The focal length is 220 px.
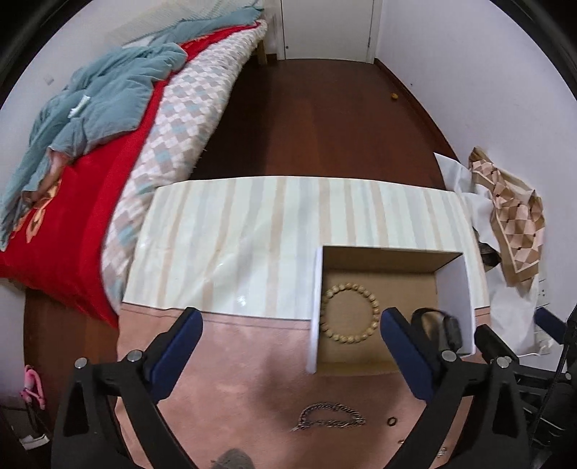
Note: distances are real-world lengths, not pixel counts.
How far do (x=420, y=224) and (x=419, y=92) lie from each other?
1.413 m

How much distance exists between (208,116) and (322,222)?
40.5 centimetres

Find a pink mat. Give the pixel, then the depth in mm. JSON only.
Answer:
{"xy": [245, 368], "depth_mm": 227}

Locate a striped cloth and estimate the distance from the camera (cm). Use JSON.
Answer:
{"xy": [252, 231], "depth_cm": 29.3}

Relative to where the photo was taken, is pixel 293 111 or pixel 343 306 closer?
pixel 343 306

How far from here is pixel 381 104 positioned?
1.163 m

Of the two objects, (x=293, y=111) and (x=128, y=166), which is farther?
(x=293, y=111)

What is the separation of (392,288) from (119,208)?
432mm

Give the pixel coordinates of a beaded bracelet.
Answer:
(350, 313)

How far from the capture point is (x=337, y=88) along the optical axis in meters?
1.248

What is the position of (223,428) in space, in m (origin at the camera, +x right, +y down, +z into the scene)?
(-0.082, 0.224, 0.193)

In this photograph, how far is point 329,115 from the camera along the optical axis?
1092mm

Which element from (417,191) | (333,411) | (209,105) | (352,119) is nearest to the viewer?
(333,411)

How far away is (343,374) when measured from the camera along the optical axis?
6.46 inches

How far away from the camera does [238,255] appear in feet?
0.914

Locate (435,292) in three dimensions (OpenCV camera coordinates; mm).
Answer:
(198, 65, 250)

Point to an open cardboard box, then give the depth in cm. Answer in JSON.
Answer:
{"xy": [453, 289], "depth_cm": 21.2}

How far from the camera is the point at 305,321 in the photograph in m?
0.249

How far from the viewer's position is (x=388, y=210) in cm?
30.6

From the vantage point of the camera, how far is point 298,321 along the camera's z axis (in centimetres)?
24.9

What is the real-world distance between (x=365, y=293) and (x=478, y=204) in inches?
25.63

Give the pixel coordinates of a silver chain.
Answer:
(330, 420)

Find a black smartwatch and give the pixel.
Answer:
(438, 327)
